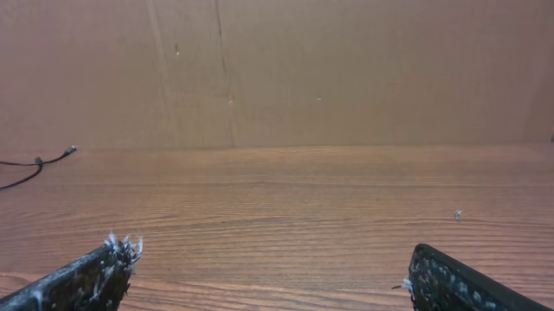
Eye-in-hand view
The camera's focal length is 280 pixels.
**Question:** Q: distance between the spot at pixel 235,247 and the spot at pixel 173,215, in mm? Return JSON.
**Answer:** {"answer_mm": 131}

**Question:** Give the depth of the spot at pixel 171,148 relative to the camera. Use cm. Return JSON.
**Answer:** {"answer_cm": 68.5}

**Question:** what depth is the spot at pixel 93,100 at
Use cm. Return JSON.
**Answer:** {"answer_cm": 65.9}

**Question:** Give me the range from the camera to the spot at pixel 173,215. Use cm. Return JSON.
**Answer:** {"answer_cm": 43.4}

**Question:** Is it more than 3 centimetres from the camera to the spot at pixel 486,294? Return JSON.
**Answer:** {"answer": true}

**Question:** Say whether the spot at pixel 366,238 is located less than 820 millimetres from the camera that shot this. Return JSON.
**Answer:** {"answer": true}

